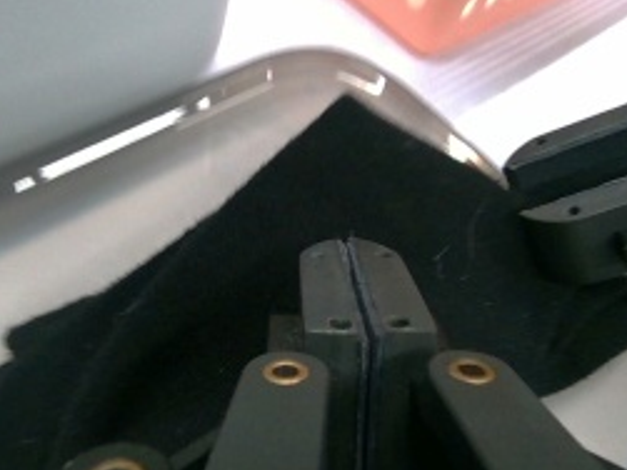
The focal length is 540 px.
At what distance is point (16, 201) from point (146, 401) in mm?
71

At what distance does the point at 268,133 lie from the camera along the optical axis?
0.566ft

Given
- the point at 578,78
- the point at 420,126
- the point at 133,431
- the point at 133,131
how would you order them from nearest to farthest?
the point at 133,431 → the point at 133,131 → the point at 420,126 → the point at 578,78

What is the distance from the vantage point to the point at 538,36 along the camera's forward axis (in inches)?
9.44

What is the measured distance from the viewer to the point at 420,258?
13.3 centimetres

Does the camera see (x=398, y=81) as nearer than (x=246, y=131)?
No

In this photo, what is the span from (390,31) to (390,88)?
0.035m

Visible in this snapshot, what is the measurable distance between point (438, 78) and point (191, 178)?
107 mm

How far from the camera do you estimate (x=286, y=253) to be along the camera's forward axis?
0.124 m

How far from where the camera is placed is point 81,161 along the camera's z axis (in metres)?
0.150

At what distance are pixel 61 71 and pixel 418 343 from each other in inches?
4.41

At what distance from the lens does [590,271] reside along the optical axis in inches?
5.22

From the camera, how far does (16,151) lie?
0.140 metres

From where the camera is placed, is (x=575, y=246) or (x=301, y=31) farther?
(x=301, y=31)

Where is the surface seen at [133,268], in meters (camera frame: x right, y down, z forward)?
(-0.042, 0.008, 0.124)

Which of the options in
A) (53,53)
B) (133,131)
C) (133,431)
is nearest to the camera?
(133,431)

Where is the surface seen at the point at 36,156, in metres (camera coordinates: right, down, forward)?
(-0.076, -0.022, 0.144)

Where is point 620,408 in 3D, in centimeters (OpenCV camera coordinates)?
(8.2, 4.7, 14.7)

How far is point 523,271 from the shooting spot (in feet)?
0.452

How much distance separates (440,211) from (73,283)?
9.4 centimetres

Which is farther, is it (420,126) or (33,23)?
(420,126)

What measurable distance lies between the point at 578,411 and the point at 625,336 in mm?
25

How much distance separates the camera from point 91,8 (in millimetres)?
124
